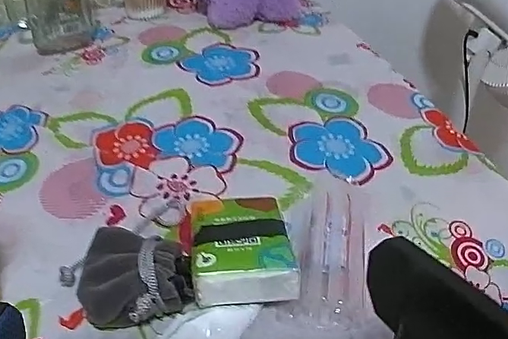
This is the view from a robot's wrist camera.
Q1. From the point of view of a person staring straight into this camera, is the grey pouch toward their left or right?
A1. right

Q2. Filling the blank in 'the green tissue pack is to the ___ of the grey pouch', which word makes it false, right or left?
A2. left

